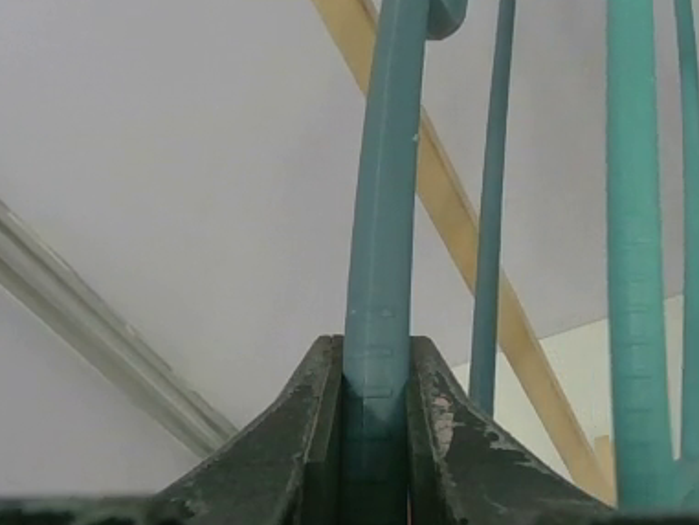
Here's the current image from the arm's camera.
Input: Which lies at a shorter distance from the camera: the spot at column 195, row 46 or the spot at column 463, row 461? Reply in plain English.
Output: The spot at column 463, row 461 is nearer the lens.
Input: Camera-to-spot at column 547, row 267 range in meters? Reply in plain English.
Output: Maybe 0.661 metres.
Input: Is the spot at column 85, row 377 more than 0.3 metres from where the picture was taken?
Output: Yes.
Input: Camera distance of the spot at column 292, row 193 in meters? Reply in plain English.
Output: 0.607 metres, roughly.
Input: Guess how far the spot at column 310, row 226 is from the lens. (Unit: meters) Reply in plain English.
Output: The spot at column 310, row 226 sits about 0.630 metres away.
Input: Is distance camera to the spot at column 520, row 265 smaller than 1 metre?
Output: Yes.
